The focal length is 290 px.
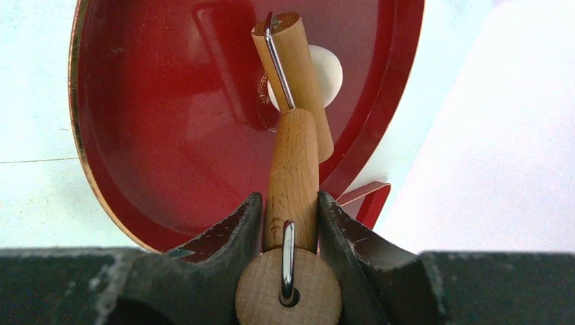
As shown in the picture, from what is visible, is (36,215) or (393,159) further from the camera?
(393,159)

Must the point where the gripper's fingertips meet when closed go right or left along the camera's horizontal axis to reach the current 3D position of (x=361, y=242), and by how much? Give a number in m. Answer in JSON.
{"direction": "right", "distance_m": 0.019}

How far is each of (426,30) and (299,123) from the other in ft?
0.923

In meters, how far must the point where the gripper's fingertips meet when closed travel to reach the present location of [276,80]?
0.075

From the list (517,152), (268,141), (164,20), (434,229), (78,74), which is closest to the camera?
(78,74)

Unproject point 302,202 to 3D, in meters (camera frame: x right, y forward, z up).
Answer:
(0.005, 0.123, -0.016)

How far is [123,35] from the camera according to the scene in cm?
13.9

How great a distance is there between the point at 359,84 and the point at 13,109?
0.272m

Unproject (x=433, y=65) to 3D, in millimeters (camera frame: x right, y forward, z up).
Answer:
(204, 411, 140)

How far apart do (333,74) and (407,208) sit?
46.1 cm

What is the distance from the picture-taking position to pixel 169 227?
8.38 inches

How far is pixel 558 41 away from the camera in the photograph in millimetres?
412

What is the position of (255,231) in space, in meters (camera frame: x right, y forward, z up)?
(-0.011, 0.091, -0.021)

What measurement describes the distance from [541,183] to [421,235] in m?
0.217

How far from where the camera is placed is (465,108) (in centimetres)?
50.2

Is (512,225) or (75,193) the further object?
(512,225)

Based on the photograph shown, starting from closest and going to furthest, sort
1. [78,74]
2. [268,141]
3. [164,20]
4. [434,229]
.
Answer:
[78,74] < [164,20] < [268,141] < [434,229]

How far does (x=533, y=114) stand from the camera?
1.441 ft

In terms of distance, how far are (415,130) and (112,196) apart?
461mm

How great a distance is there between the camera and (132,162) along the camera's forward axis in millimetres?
173

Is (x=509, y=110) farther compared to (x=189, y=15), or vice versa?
(x=509, y=110)

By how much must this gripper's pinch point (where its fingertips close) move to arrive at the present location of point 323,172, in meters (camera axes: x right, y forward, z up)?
(0.040, 0.187, 0.007)

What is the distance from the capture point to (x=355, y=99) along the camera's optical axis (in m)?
0.315

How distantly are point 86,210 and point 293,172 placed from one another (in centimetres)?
12.9

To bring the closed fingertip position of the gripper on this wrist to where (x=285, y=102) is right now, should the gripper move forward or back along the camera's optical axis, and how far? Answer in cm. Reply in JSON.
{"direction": "forward", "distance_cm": 3.9}

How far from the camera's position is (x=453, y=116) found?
0.515 metres

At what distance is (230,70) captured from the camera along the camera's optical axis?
0.190 meters
